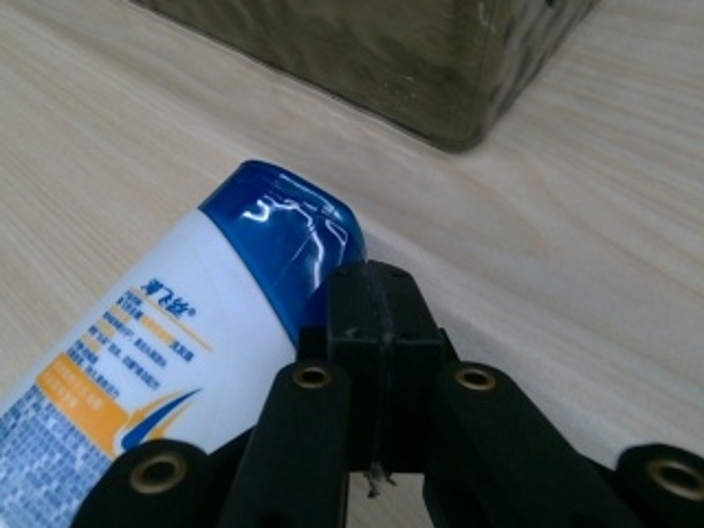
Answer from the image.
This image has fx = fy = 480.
How far into the scene is point [606, 460], counting from the camera?
Answer: Point [606, 460] lies at roughly 11.2 cm from the camera.
Calculate the distance from point [137, 135] to point [262, 27].
Answer: Straight-line distance, point [137, 135] to point [262, 27]: 6.1 cm.
Which of point [614, 326] and point [520, 97] is at the greater distance from the camera?
Answer: Ranking point [614, 326] and point [520, 97] by depth, the farther comes out as point [520, 97].
Need depth of point [546, 196] from the camera.
Answer: The camera is separated from point [546, 196] by 14.8 cm.
